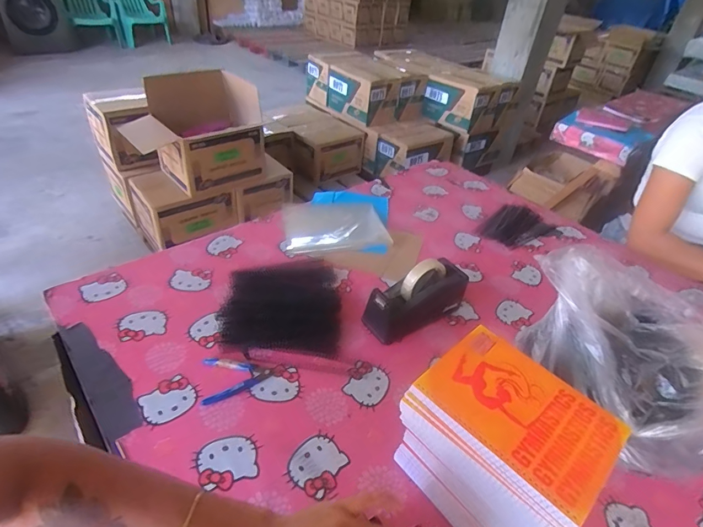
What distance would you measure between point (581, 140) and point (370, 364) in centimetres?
191.3

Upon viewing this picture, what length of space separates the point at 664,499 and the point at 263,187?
219.5cm

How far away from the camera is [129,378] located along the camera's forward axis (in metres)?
0.68

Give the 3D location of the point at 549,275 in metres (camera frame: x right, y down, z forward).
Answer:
(0.306, 0.018, 0.637)

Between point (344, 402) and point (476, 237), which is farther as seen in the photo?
point (476, 237)

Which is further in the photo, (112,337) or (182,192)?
(182,192)

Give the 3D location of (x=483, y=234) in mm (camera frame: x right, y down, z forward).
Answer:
(360, -79, 1128)

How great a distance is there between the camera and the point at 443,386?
0.48 m

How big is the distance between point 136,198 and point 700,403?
2497 millimetres

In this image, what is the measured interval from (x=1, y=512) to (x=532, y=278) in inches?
39.32

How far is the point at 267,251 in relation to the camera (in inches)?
38.77

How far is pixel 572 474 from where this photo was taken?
1.349ft

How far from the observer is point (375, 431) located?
2.105ft

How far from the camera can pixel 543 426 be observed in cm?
45.0

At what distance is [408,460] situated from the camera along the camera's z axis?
57.5 cm

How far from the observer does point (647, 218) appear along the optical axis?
1.02 m

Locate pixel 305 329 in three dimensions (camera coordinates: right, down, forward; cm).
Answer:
(-8.7, 12.4, 77.8)

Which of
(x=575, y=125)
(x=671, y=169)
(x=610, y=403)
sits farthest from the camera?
(x=575, y=125)

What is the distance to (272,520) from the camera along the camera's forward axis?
374 millimetres

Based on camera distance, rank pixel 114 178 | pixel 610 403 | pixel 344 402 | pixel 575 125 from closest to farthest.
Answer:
1. pixel 610 403
2. pixel 344 402
3. pixel 575 125
4. pixel 114 178

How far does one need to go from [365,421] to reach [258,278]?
38.6cm

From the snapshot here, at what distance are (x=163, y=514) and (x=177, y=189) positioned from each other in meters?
2.04

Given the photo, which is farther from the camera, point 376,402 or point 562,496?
point 376,402
